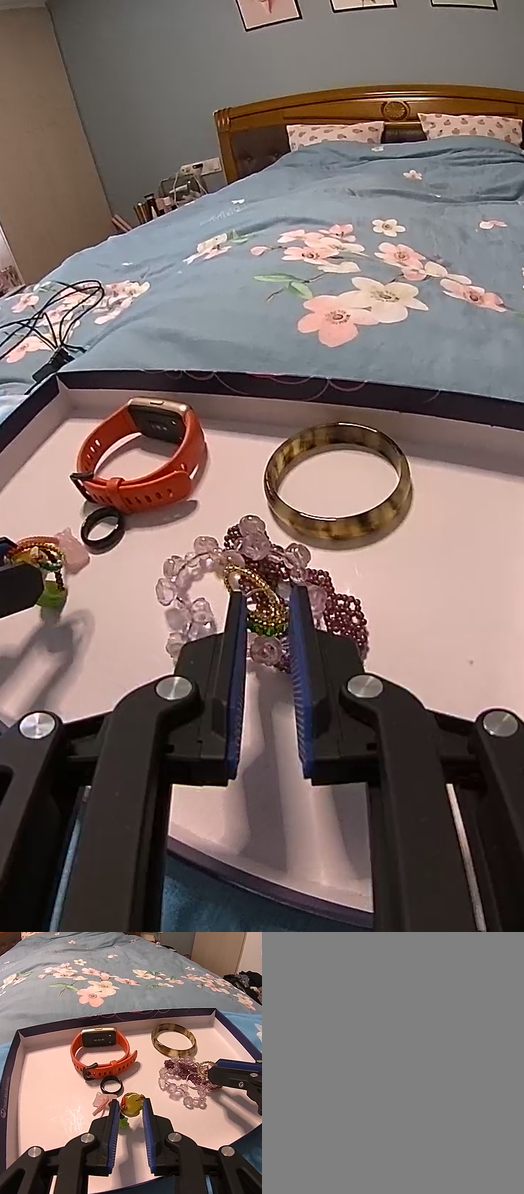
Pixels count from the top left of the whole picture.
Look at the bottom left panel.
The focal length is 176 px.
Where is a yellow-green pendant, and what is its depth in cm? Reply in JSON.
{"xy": [131, 1103], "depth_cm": 12.7}
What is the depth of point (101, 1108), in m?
0.15
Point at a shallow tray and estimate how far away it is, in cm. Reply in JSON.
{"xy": [13, 1081], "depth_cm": 15.5}
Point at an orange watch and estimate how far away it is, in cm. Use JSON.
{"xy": [99, 1054], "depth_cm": 20.6}
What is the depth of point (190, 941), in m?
2.02
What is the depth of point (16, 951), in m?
1.07
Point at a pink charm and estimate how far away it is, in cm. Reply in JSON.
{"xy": [99, 1101], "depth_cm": 15.8}
